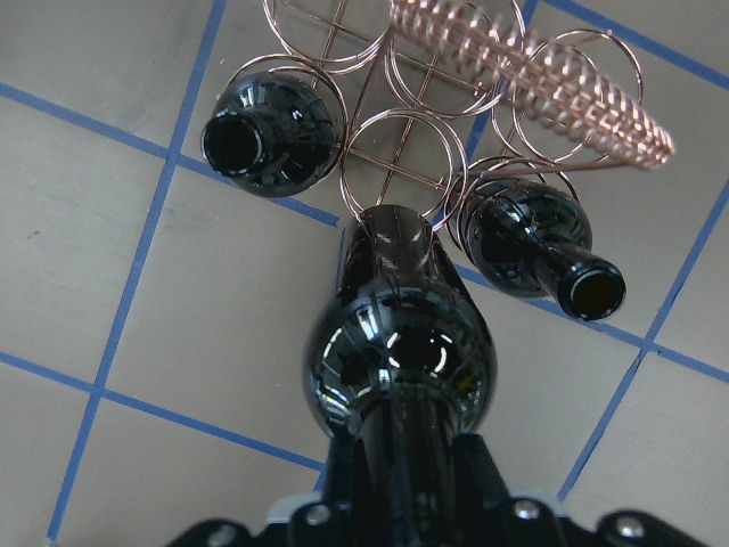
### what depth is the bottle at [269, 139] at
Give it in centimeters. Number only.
21.8

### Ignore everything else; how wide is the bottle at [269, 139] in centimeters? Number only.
7.0

